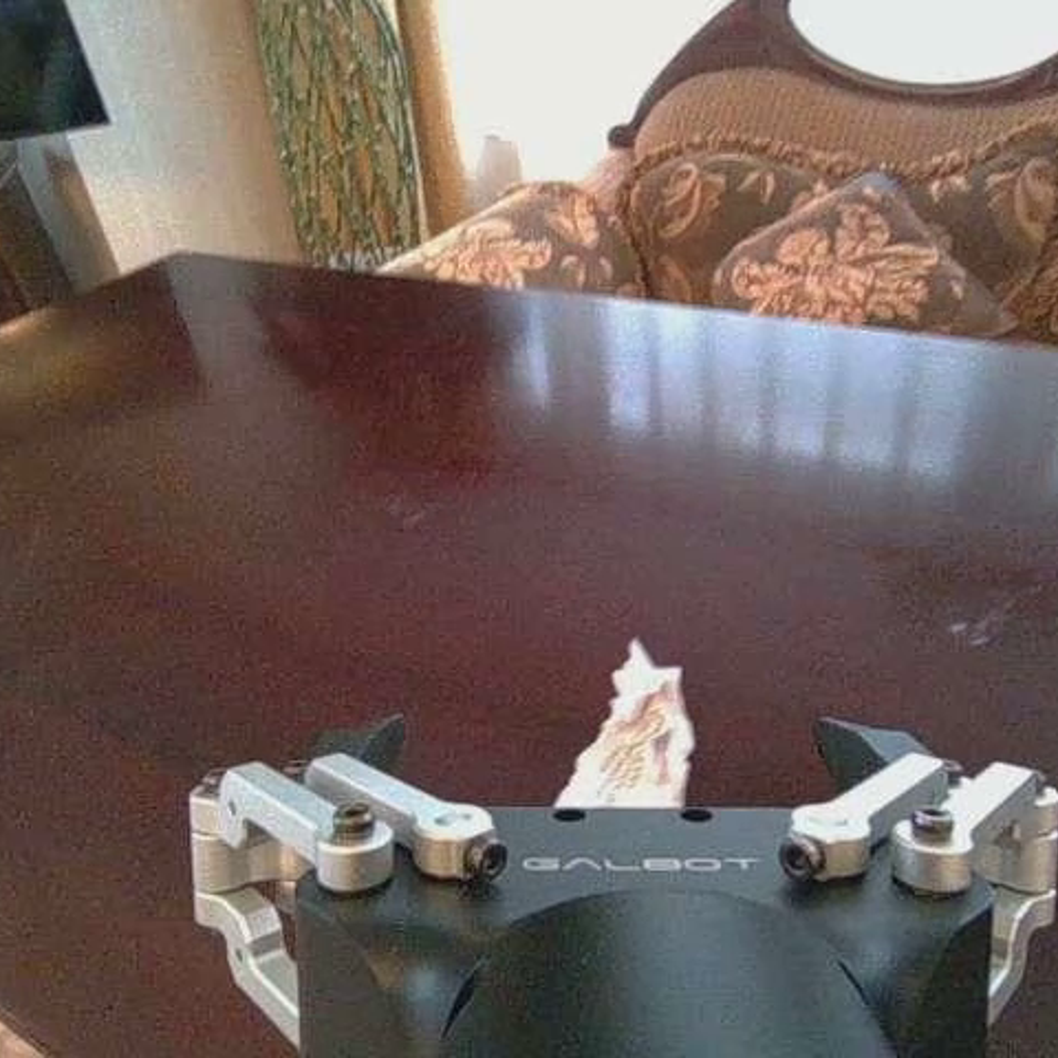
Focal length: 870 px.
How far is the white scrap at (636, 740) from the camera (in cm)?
26.4
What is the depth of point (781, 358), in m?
0.452
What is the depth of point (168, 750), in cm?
26.7
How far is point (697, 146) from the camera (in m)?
1.465
